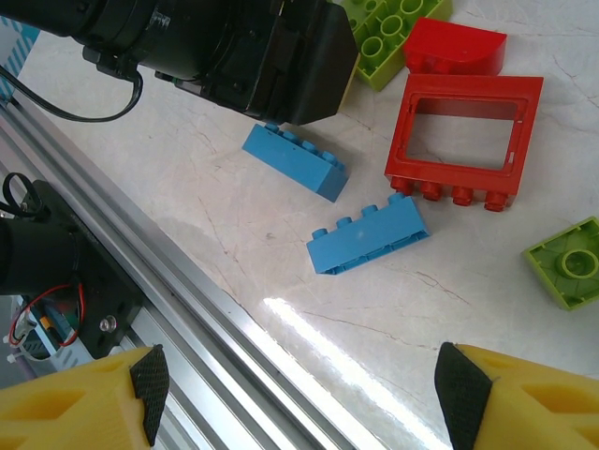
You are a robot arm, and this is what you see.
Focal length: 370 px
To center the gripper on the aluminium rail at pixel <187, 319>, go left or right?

left

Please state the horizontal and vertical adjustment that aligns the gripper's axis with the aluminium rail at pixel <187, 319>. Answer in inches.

left: 3.4 inches; down: 4.6 inches

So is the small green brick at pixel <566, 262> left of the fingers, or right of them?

right

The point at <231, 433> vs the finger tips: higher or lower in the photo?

lower

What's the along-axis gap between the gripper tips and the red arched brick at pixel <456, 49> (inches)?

5.7 inches

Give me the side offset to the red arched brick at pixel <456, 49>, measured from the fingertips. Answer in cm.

right: 8.2 centimeters

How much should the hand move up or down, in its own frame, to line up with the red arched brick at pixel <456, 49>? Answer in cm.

up: 7.1 centimeters

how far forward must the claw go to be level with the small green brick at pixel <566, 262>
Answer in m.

0.076 meters

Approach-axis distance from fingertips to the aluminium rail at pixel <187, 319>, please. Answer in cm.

15.4 centimeters

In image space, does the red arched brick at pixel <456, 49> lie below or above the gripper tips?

above

